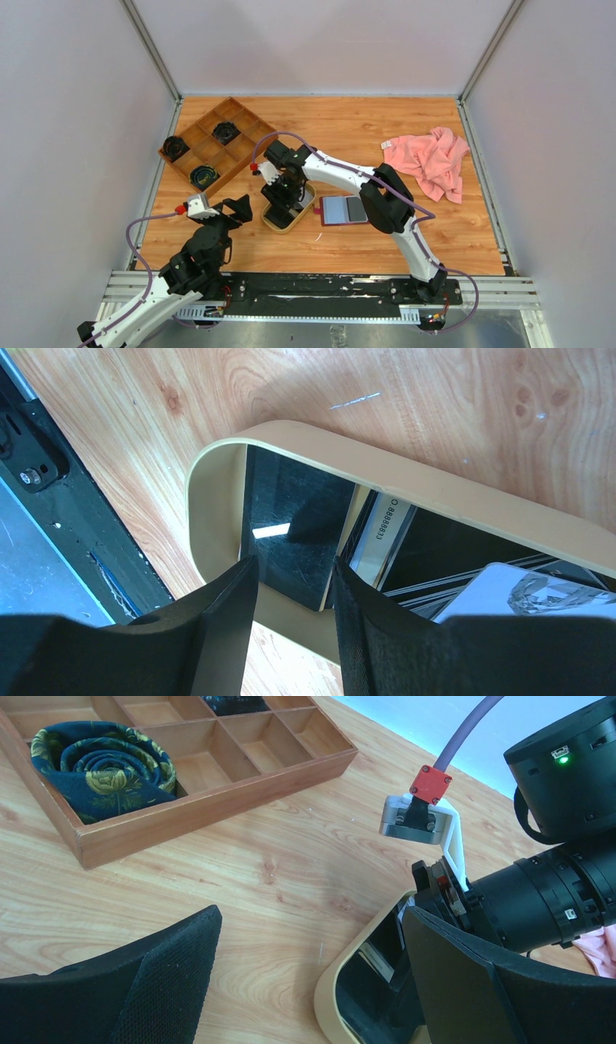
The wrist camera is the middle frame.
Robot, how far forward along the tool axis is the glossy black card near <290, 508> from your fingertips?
20 millimetres.
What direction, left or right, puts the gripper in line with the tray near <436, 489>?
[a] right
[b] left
a
